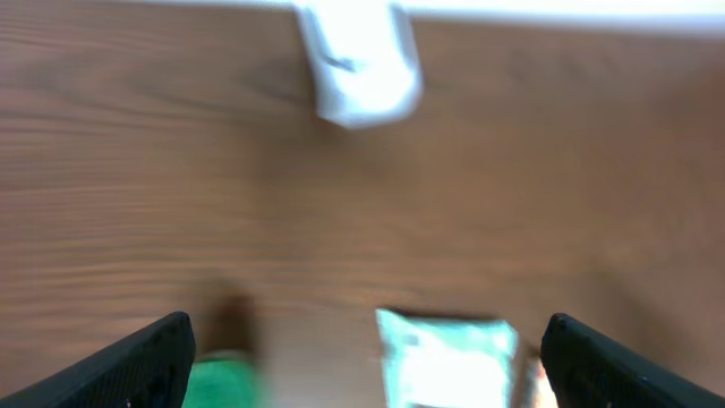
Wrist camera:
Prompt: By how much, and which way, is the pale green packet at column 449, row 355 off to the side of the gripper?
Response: right by 7.8 cm

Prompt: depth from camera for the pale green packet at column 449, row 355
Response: 33.8 cm

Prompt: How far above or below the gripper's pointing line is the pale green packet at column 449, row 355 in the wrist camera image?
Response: down by 20.1 cm

